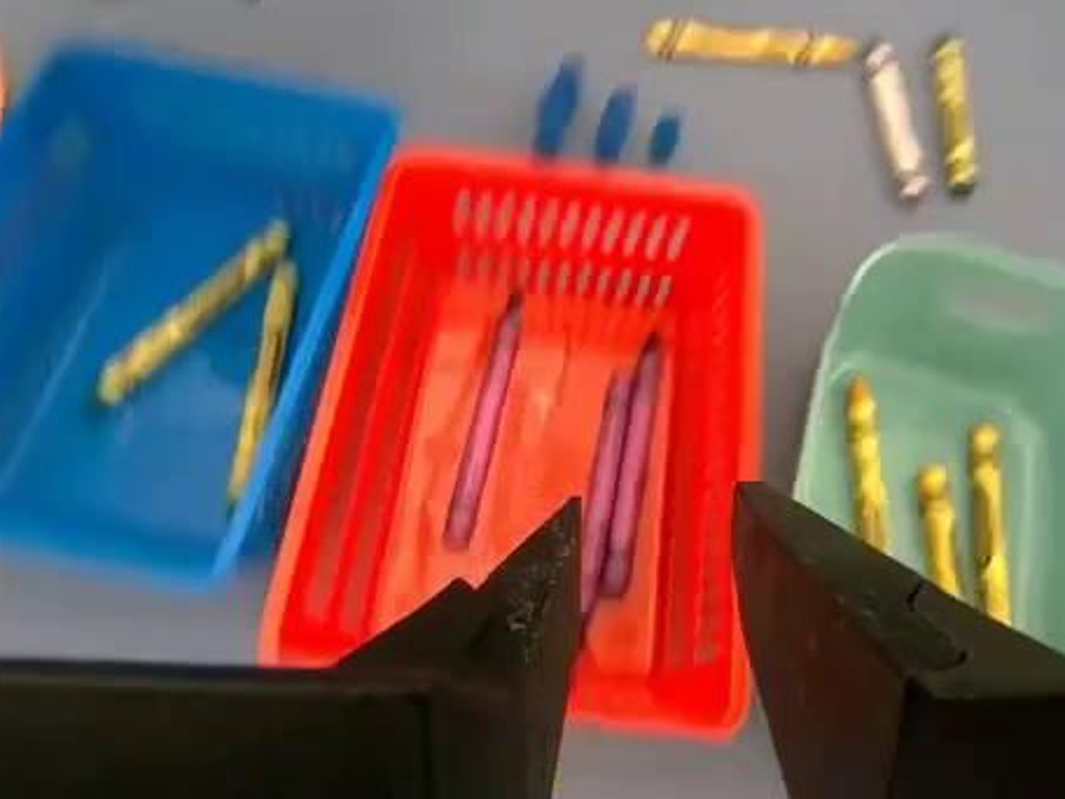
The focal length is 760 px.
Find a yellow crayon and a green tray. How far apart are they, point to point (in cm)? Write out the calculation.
Yellow crayon: pixel (176, 330), depth ≈ 25.0 cm
Green tray: pixel (986, 335), depth ≈ 24.8 cm
Gap across the image ≈ 26.8 cm
Depth gap = 25.0 − 24.8 = 0.2 cm
Straight-line distance = √(gap across the image² + depth gap²) = √(26.8² + 0.2²) = 26.8 cm
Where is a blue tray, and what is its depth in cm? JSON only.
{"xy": [159, 153], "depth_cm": 26.4}
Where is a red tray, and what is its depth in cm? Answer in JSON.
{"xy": [627, 248], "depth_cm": 25.1}
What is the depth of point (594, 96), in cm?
31.7
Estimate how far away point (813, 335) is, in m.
0.279
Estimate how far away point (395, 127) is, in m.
0.232
